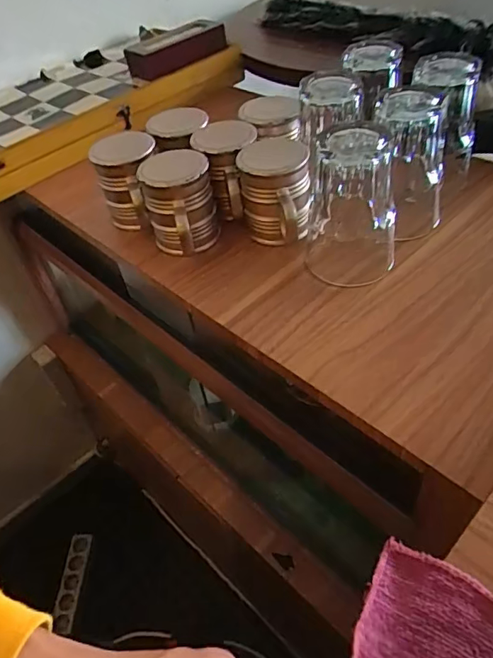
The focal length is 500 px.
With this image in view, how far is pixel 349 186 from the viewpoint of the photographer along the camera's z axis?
48.2 centimetres

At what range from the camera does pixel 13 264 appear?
937 millimetres

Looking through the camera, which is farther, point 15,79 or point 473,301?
point 15,79

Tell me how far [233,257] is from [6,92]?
0.58m

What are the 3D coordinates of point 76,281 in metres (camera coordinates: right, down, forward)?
(-0.366, -0.101, 1.071)

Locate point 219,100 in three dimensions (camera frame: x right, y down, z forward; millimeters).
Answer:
(-43, -374, 817)

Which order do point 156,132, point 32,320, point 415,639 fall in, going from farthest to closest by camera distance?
point 32,320 → point 156,132 → point 415,639

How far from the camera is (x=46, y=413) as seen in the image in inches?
45.96

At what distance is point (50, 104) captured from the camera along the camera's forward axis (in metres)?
0.77

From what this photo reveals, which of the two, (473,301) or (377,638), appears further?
(473,301)

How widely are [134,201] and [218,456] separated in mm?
479

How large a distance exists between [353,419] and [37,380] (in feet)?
3.05

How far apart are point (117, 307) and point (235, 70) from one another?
0.43 meters

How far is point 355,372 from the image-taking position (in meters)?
0.41

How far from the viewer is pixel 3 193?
2.176ft

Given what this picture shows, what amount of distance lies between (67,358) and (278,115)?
2.327ft

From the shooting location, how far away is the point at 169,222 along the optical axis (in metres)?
0.52

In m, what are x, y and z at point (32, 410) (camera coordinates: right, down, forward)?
(-0.495, 0.189, 1.152)

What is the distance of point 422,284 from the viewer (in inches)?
18.55

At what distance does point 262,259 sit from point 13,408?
2.800ft

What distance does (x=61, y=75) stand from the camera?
0.86 m

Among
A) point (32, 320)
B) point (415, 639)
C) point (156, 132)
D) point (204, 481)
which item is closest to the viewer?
point (415, 639)

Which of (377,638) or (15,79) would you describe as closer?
(377,638)
